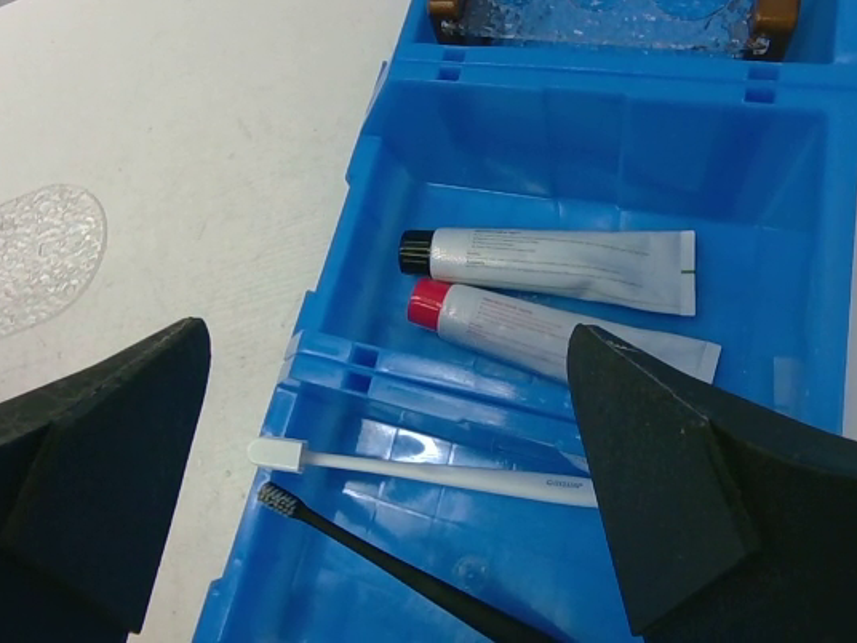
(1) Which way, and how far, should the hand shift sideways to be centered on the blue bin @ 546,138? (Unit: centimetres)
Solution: For the blue bin @ 546,138: 7.9 centimetres right.
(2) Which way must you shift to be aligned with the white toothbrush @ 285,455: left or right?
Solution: From what I can see, left.
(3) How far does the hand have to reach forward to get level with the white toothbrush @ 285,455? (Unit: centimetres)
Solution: About 3.9 centimetres along the axis.
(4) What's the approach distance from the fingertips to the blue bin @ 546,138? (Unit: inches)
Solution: About 6.9 inches.
